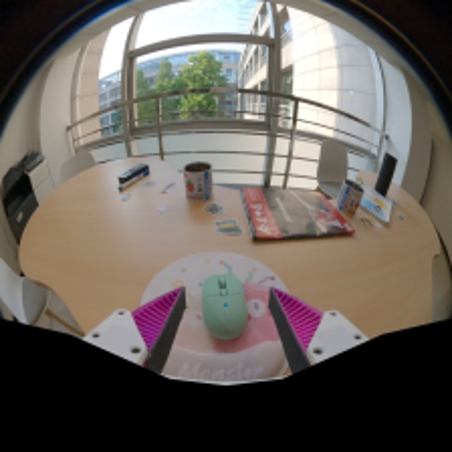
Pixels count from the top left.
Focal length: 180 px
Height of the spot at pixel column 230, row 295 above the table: 0.045 metres.
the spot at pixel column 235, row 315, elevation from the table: 0.045 metres.
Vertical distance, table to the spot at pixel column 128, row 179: 0.021 metres.
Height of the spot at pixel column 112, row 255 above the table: 0.000 metres.
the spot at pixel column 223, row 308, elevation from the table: 0.046 metres.
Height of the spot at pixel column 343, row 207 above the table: 0.020 metres.
